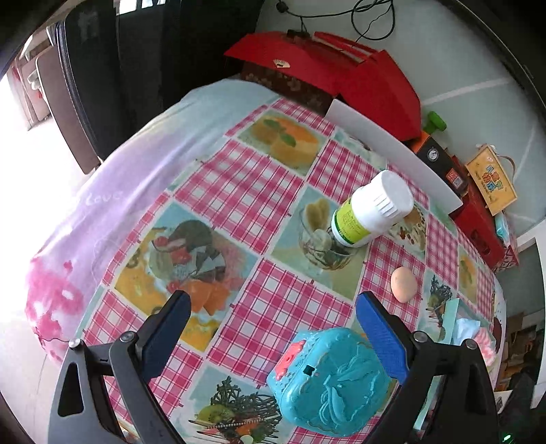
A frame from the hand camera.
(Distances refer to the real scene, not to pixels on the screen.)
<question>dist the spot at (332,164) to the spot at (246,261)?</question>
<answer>20.7 cm</answer>
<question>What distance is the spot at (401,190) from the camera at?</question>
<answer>18.0 cm</answer>
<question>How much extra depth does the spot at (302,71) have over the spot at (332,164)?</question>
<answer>6.0 cm</answer>
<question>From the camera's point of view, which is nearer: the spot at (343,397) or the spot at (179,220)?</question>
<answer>the spot at (343,397)</answer>
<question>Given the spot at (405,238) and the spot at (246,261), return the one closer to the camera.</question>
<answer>the spot at (246,261)</answer>
